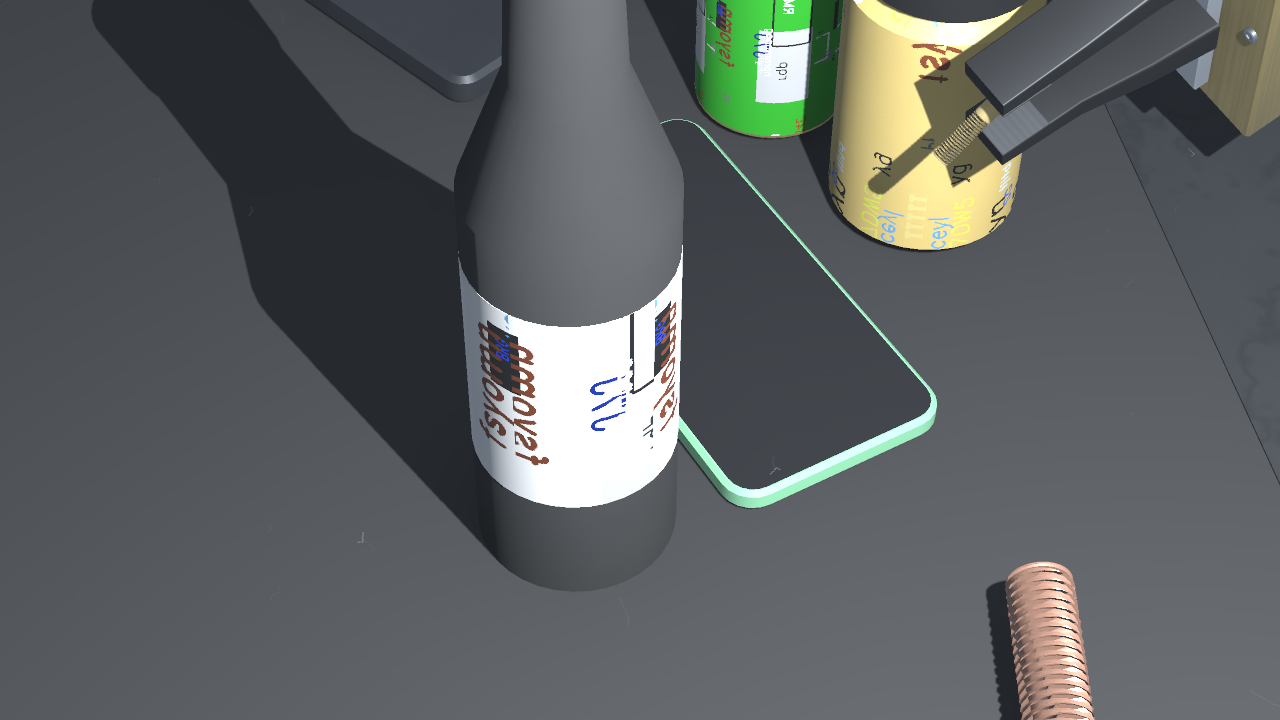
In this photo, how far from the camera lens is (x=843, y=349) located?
0.760 metres

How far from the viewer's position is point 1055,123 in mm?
711

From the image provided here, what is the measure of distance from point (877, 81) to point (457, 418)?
16.9cm

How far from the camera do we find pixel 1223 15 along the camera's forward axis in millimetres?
726

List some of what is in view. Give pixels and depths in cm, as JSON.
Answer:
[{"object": "phone", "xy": [775, 346], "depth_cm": 76.1}]

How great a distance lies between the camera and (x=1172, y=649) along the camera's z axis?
0.693 metres

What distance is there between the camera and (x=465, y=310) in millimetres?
645

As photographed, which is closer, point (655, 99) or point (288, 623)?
point (288, 623)

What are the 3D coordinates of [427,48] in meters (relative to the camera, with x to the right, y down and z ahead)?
(-0.075, -0.111, 0.850)

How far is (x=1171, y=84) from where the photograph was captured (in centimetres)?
85.6

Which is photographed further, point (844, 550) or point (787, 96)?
point (787, 96)

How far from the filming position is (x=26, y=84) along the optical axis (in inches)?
33.66

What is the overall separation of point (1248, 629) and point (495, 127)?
10.75 inches

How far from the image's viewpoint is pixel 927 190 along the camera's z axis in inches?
30.42

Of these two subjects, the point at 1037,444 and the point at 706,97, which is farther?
the point at 706,97

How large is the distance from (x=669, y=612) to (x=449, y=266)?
15.8 centimetres

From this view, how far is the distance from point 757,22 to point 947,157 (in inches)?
4.62

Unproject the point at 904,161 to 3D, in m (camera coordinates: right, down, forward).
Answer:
(0.085, -0.063, 0.766)
